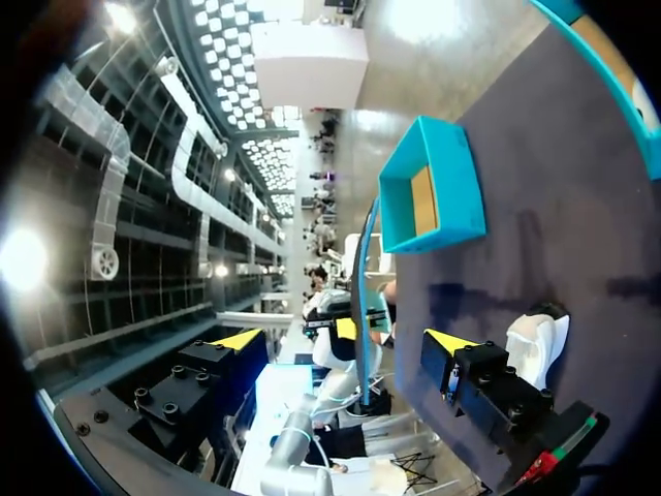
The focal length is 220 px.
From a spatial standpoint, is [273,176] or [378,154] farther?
[273,176]

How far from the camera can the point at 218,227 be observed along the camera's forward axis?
6617mm

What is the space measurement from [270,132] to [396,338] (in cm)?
851.3

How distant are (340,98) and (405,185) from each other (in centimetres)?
606.5

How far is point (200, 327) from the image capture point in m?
5.212

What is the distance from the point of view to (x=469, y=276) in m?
0.484

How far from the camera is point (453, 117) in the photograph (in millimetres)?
1470

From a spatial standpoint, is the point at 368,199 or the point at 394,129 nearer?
the point at 394,129

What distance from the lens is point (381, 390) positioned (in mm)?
3118

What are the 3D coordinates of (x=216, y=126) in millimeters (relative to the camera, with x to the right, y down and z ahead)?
(-4357, -4312, 5480)

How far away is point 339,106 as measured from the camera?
551.3cm

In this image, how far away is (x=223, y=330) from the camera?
639.3 centimetres

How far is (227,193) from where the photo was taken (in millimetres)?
6894

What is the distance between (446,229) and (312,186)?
816.1 cm

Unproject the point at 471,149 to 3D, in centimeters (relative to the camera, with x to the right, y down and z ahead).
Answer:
(32.1, -26.6, 43.9)

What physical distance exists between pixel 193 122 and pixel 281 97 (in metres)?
2.643

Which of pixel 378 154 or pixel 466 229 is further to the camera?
pixel 378 154
